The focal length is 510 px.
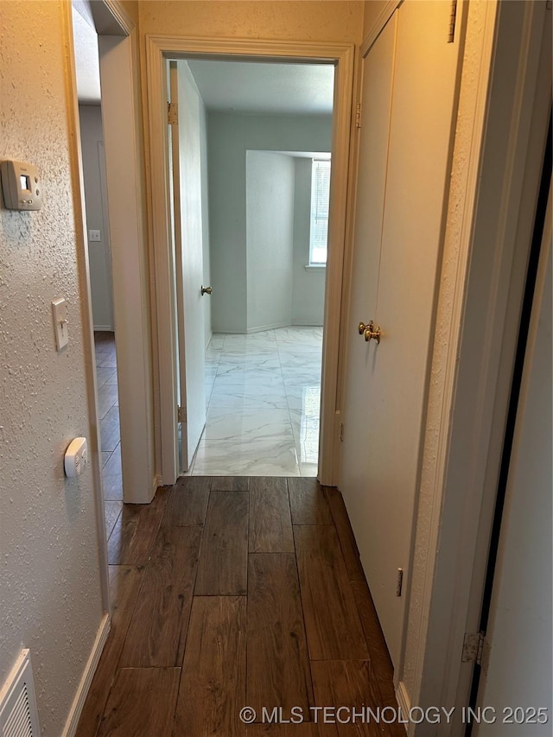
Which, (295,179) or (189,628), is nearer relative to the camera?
(189,628)

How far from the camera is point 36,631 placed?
1.11m

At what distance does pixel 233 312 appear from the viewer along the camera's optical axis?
243 inches

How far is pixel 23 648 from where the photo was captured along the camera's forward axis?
1.04 m

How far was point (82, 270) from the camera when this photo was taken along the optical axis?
141 centimetres

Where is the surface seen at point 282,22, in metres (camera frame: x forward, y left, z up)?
(2.12, -0.03, 1.44)

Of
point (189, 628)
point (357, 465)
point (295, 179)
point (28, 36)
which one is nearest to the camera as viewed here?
point (28, 36)

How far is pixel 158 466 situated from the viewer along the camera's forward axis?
8.50ft

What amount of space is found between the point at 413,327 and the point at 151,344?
140cm

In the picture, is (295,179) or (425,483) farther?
(295,179)

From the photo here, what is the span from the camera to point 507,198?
1.02m

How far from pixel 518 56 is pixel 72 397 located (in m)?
1.24

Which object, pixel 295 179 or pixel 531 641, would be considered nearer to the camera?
pixel 531 641

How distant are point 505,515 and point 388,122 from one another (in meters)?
1.29

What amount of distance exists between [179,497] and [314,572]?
32.5 inches

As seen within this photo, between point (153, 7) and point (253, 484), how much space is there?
2186mm

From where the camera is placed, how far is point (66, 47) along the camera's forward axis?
1.27 meters

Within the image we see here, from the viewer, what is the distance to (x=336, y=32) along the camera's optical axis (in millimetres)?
2139

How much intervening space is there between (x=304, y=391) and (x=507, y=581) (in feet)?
9.95

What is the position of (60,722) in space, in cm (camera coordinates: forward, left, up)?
(127, 54, -88)

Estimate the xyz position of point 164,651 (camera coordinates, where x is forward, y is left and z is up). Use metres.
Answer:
(1.61, 0.35, -0.89)

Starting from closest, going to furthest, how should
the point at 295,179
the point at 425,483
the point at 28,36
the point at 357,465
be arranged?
1. the point at 28,36
2. the point at 425,483
3. the point at 357,465
4. the point at 295,179

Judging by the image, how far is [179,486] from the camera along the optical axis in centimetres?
262
